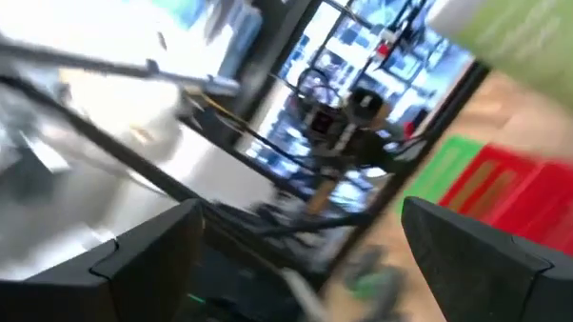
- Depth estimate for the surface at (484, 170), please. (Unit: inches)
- 15.8 inches.
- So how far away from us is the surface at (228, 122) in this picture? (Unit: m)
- 3.158 meters, roughly.
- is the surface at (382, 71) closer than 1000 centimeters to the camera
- Yes
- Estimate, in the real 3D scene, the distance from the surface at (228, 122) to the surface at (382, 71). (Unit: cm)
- My estimate is 248.7 centimeters.
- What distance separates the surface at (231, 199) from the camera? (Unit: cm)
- I'd say 298.2 centimeters.
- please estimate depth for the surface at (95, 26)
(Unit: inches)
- Close to 85.3 inches.
